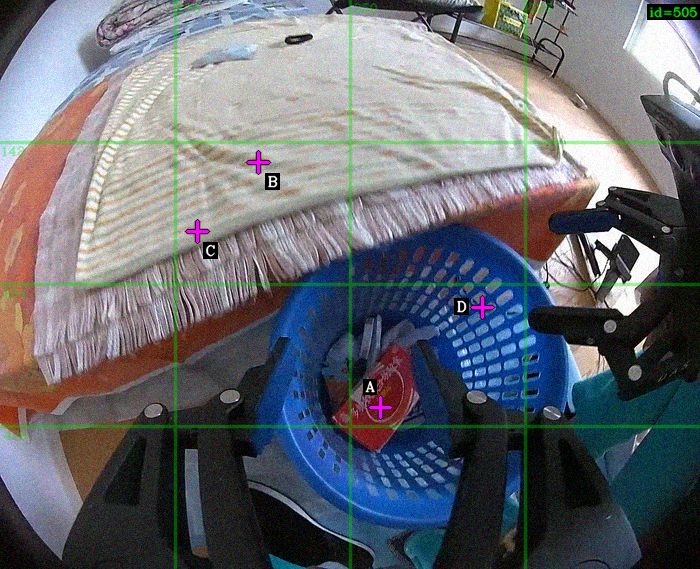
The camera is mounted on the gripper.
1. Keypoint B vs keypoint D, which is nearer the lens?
keypoint B
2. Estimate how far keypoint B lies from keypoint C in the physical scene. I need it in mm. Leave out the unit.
60
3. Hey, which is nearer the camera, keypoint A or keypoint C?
keypoint C
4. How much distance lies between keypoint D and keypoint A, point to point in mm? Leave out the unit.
176
